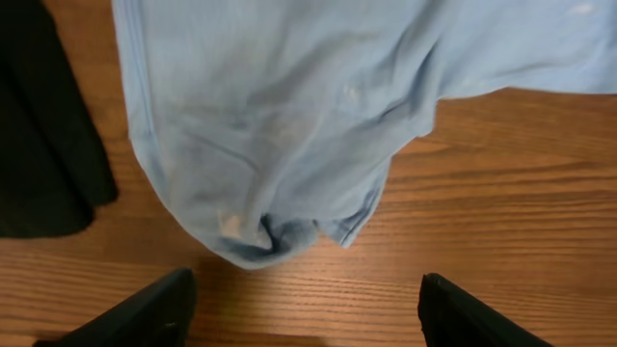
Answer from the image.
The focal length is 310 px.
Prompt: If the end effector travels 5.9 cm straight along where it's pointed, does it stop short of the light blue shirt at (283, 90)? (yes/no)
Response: Yes.

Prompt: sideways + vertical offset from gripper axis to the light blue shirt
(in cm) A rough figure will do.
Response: 2 cm left / 3 cm up.

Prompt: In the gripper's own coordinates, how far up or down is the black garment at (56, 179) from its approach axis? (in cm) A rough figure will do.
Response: 2 cm down.

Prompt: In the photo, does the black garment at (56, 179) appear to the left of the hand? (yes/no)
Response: Yes.

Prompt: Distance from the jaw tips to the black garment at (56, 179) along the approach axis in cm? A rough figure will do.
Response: ~11 cm.

